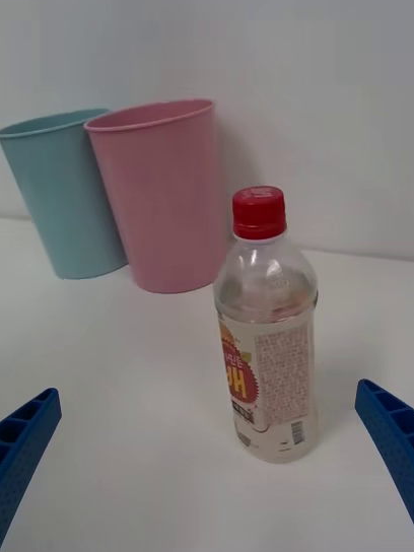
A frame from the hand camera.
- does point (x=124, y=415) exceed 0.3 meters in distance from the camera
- Yes
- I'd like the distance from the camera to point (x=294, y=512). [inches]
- ~10.8 inches
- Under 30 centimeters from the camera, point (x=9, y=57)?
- No
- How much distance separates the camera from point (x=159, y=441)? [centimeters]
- ~33.9 centimeters
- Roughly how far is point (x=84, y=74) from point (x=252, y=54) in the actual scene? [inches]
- ~11.0 inches
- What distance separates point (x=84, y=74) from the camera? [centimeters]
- ~62.3 centimeters
